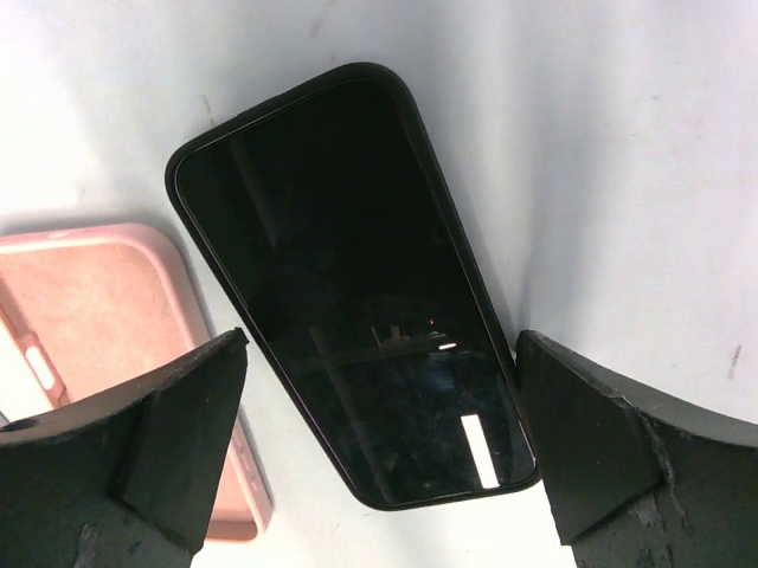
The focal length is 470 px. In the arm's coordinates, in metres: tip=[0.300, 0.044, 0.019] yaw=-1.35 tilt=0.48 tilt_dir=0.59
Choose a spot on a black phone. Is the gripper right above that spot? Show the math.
Black phone: pixel (355, 284)
Where the gripper would land: (380, 339)
Error right in the picture ≈ -0.008 m
Error up in the picture ≈ 0.019 m
Picture right, in the arm's axes = (cos(yaw), sin(yaw)) = (cos(-1.35), sin(-1.35)) = (0.219, -0.976)
Picture up, in the arm's axes = (-sin(yaw), cos(yaw)) = (0.976, 0.219)
Move = error right × picture right + error up × picture up = -0.008 × (0.219, -0.976) + 0.019 × (0.976, 0.219) = (0.017, 0.012) m
New position = tip + move = (0.300, 0.044) + (0.017, 0.012) = (0.317, 0.056) m
Distance to move = √(0.017² + 0.012²) = 0.021 m
Lined up (within 0.02 m)? 0.021 ≥ 0.02, so no
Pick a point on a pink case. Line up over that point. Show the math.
Pink case: pixel (107, 320)
Where the gripper would land: (380, 339)
Error right in the picture ≈ -0.106 m
Error up in the picture ≈ -0.005 m (measured parallel to the ground, though from here the point appears above the landing spot)
Picture right, in the arm's axes = (cos(yaw), sin(yaw)) = (cos(-1.35), sin(-1.35)) = (0.219, -0.976)
Picture up, in the arm's axes = (-sin(yaw), cos(yaw)) = (0.976, 0.219)
Move = error right × picture right + error up × picture up = -0.106 × (0.219, -0.976) + (-0.005) × (0.976, 0.219) = (-0.028, 0.102) m
New position = tip + move = (0.300, 0.044) + (-0.028, 0.102) = (0.272, 0.146) m
Distance to move = √((-0.028)² + 0.102²) = 0.106 m
Lined up before the move (within 0.02 m)? 0.106 ≥ 0.02, so no
